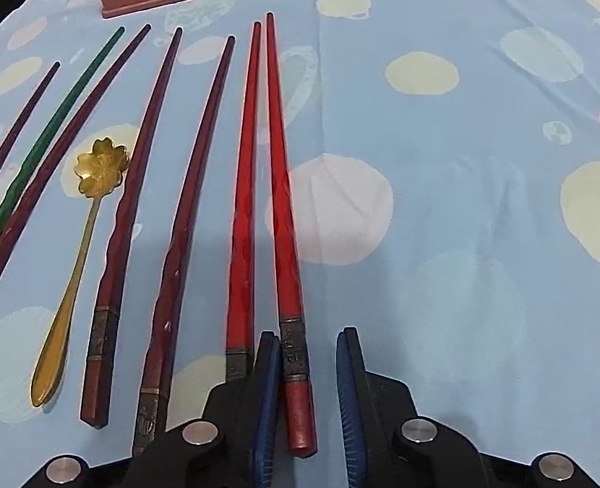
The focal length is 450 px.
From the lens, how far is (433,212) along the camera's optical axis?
15.0 cm

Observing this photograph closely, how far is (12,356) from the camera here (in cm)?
14.3

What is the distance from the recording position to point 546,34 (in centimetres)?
20.4

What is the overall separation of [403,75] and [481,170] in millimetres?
68

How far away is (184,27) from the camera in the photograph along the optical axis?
0.265 m

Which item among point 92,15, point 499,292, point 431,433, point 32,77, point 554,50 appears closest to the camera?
point 431,433

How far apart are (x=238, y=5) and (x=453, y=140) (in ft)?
0.616

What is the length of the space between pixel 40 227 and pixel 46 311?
4.8 cm

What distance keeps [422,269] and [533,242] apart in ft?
0.133

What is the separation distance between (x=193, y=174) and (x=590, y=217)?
0.506 ft

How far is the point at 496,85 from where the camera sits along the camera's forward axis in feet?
0.601

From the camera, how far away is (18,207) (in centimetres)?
18.8

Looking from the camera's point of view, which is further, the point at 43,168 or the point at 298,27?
the point at 298,27

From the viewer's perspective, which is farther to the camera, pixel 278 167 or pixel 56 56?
pixel 56 56

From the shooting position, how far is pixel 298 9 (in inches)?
9.93

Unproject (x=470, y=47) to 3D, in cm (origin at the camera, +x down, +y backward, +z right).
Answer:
(-10.1, -20.3, 8.8)

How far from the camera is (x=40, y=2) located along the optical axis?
392mm

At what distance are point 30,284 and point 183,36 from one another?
0.590 feet

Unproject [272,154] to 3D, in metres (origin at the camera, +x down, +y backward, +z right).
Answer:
(-0.036, -0.177, -0.011)

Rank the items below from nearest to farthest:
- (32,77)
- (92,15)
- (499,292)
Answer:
1. (499,292)
2. (32,77)
3. (92,15)

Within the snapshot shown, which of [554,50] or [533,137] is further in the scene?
[554,50]

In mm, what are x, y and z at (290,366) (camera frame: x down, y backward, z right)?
(35, -124, -3)

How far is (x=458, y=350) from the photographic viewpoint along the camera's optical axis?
121 millimetres
